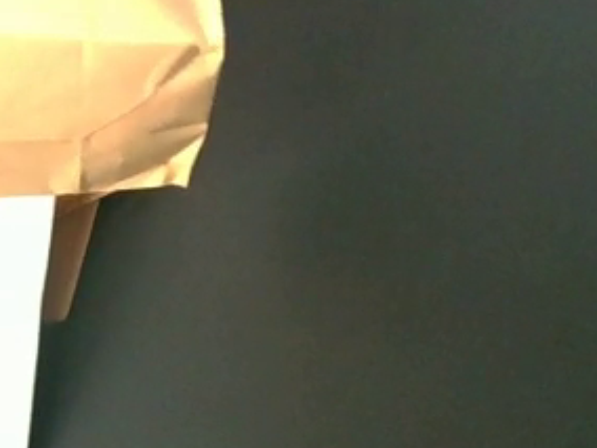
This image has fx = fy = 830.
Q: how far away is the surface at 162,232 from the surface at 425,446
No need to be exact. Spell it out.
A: nine inches
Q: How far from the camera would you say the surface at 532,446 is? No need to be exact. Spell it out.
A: ten inches
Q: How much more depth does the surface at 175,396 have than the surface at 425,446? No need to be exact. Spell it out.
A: four inches
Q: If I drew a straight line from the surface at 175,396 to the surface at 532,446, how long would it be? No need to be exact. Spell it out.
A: seven inches
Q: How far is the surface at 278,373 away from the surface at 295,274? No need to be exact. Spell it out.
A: two inches
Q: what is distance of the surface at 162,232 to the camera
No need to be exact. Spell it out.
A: eighteen inches
